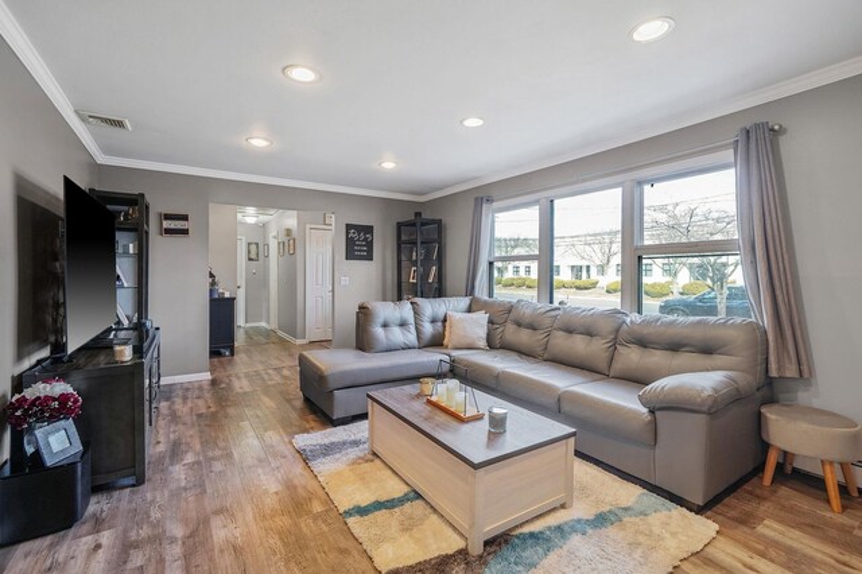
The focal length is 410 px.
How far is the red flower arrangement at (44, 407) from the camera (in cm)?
188.5
